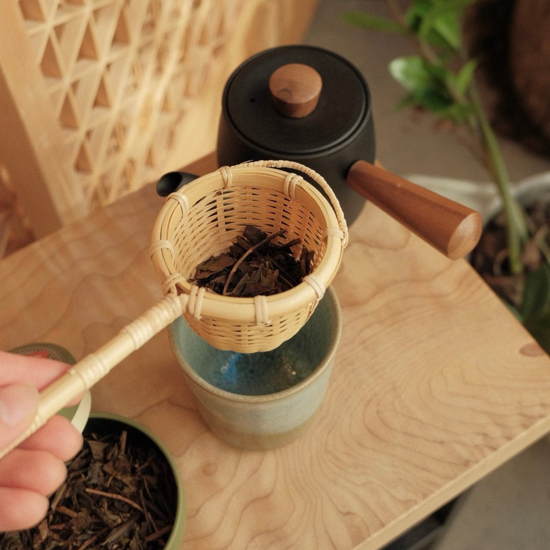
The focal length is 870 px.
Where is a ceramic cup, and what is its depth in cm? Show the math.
Position in the image: (261, 379)
Edges: (197, 401), (333, 356)
Size in the image = √((333 - 197)² + (401 - 356)²) = 143 px
Real size ≈ 7.4 cm
Depth = focal length × real size / size in the image = 870 × 7.4 / 143 = 45.0 cm
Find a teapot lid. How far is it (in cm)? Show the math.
Position in the image: (300, 129)
Edges: (222, 103), (370, 102)
Size in the image = √((370 - 222)² + (103 - 102)²) = 148 px
Real size ≈ 8.1 cm
Depth = focal length × real size / size in the image = 870 × 8.1 / 148 = 47.6 cm
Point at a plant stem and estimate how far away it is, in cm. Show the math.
Position in the image: (503, 188)
Edges: (472, 87), (521, 270)
Size in the image = √((521 - 472)² + (270 - 87)²) = 189 px
Real size ≈ 14.7 cm
Depth = focal length × real size / size in the image = 870 × 14.7 / 189 = 67.7 cm
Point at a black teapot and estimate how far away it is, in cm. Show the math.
Position in the image: (329, 140)
Edges: (237, 69), (474, 245)
Size in the image = √((474 - 237)² + (245 - 69)²) = 295 px
Real size ≈ 15.9 cm
Depth = focal length × real size / size in the image = 870 × 15.9 / 295 = 46.9 cm
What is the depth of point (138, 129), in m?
0.755
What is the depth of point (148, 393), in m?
0.480
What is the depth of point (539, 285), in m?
0.601
